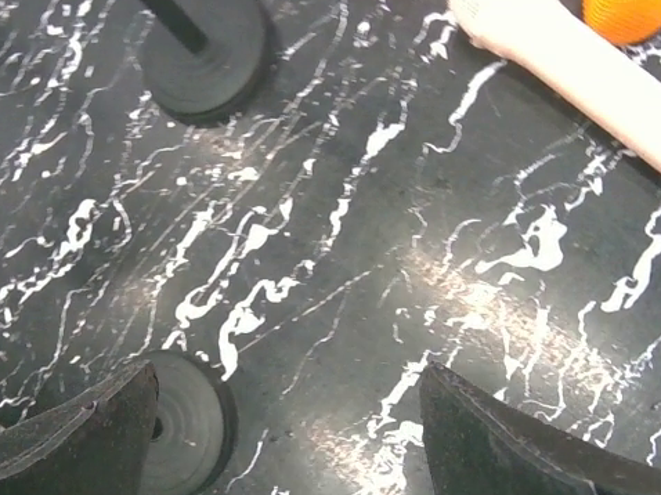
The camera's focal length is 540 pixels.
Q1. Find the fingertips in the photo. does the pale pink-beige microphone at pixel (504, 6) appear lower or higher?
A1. In the photo, the pale pink-beige microphone at pixel (504, 6) appears higher than the fingertips.

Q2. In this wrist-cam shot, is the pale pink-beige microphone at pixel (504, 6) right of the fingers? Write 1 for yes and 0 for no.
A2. 1

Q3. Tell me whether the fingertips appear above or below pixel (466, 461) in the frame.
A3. In the frame, the fingertips are above pixel (466, 461).

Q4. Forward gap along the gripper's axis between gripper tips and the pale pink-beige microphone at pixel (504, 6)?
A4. 24.5 centimeters more.

